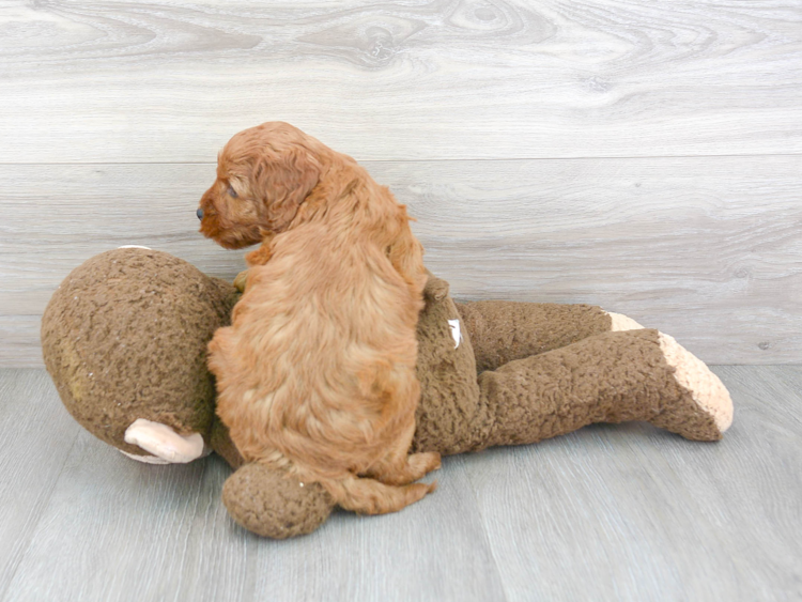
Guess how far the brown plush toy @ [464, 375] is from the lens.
Roughly 72.0 centimetres.

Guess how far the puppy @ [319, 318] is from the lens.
Roughly 62.9 centimetres.

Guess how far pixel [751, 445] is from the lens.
Roughly 74.9 centimetres.

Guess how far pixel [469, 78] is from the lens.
Roughly 79.2 centimetres.

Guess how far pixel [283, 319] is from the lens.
Roughly 63.4 centimetres.

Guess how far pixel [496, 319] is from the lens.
Roughly 81.0 centimetres.

